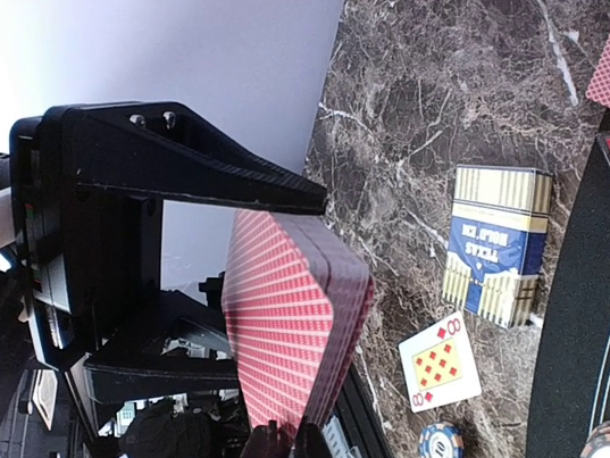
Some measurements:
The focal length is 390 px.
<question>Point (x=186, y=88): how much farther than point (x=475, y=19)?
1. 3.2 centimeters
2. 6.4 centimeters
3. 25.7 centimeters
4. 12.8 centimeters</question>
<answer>3</answer>
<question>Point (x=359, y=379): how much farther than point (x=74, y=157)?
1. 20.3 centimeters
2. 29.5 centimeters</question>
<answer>2</answer>
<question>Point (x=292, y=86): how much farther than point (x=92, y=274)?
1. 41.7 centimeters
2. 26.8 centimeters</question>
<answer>1</answer>
